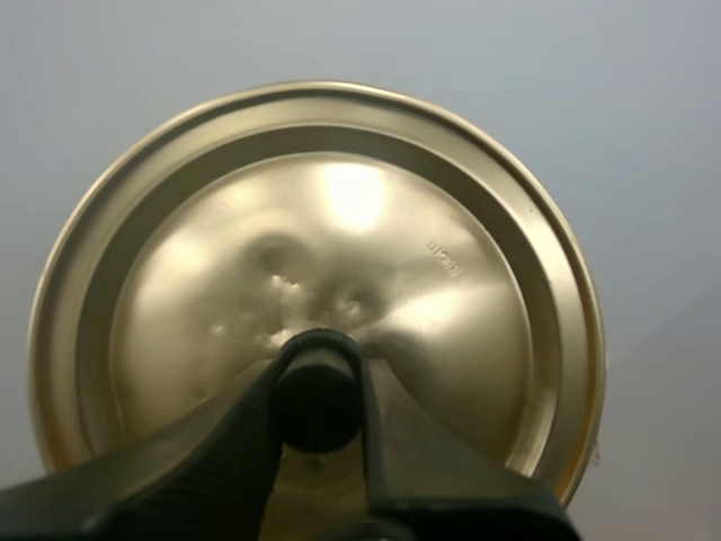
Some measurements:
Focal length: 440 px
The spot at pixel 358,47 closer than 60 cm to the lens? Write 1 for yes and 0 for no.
1
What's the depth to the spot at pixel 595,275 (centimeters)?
The spot at pixel 595,275 has a depth from the camera of 40.3 cm.
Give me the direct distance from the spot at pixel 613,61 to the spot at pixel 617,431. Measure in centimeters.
Straight-line distance, the spot at pixel 613,61 to the spot at pixel 617,431: 37.8 cm.
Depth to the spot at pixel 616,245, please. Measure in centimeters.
The depth of the spot at pixel 616,245 is 39.7 cm.
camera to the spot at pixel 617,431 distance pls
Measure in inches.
Seen from the camera, the spot at pixel 617,431 lies at a depth of 18.9 in.
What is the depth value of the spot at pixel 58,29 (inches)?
The spot at pixel 58,29 is at a depth of 12.6 in.
